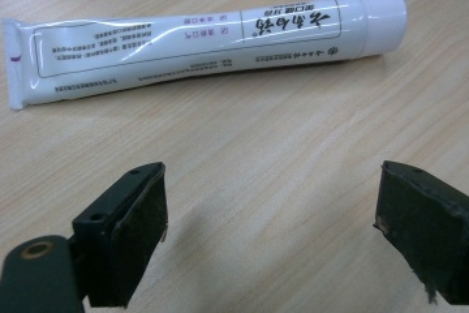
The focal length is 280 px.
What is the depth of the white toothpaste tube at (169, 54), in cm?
14.2
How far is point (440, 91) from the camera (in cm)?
14.1
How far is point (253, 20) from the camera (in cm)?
13.1
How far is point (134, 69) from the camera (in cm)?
13.6
